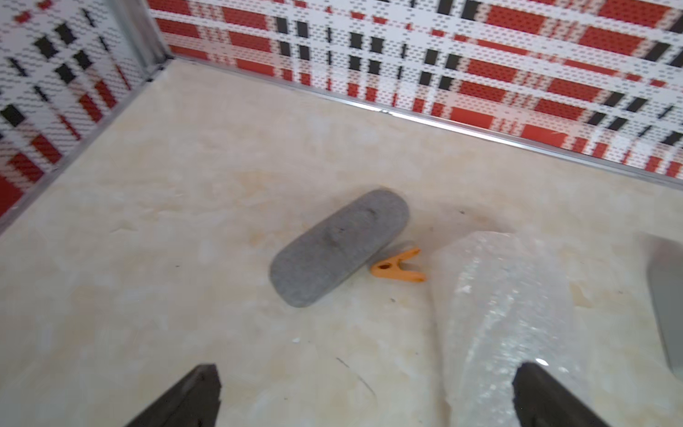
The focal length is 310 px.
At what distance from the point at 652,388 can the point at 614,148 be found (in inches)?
12.93

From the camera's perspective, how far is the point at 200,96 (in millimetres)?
463

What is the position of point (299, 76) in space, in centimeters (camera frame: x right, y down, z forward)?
(-6.8, -21.4, 51.5)

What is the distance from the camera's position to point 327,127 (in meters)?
0.441

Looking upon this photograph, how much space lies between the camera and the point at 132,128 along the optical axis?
16.78 inches

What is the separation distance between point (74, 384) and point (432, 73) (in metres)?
0.515

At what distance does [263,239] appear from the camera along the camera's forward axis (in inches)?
13.68

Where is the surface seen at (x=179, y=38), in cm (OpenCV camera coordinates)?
(-26.2, -26.6, 51.8)

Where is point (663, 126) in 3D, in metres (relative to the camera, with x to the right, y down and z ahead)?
(0.459, -0.116, 0.405)

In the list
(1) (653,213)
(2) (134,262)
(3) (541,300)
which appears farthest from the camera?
(1) (653,213)

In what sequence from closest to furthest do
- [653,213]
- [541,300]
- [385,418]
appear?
[541,300], [385,418], [653,213]

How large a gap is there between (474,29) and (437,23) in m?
0.049

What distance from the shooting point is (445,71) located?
44.2 centimetres

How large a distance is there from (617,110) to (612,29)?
12.3 centimetres

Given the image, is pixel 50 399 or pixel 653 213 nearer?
pixel 50 399

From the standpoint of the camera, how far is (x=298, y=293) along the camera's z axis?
0.285m

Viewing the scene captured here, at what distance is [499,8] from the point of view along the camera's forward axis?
1.170 feet

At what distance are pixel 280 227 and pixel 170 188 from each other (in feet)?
0.460

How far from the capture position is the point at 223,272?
1.075ft

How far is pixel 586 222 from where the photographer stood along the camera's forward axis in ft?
1.209

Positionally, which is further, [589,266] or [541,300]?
[589,266]

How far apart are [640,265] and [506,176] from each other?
0.581ft
